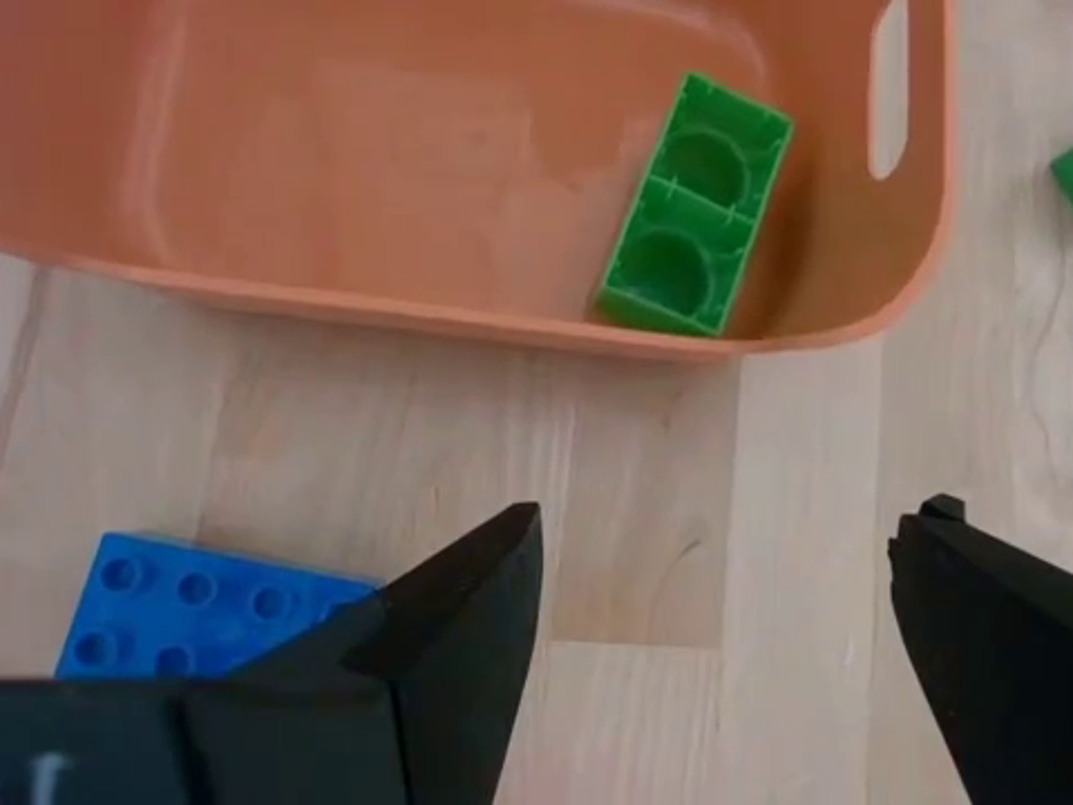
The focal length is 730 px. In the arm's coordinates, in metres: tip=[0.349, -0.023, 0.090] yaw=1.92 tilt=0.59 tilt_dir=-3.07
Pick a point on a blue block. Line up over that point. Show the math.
Blue block: pixel (188, 604)
Where the gripper would land: (614, 541)
Offset right in the picture: about -0.098 m
Offset up in the picture: about -0.015 m
Picture right, in the arm's axes = (cos(yaw), sin(yaw)) = (cos(1.92), sin(1.92)) = (-0.342, 0.940)
Picture up, in the arm's axes = (-sin(yaw), cos(yaw)) = (-0.940, -0.342)
Move = offset right * picture right + offset up * picture up = -0.098 * (-0.342, 0.940) + (-0.015) * (-0.940, -0.342) = (0.048, -0.087) m
New position = tip + move = (0.349, -0.023) + (0.048, -0.087) = (0.397, -0.110) m
Length of the move = sqrt(0.048^2 + (-0.087)^2) = 0.099 m
Lined up before moving (within 0.02 m)? 0.099 >= 0.02, so no
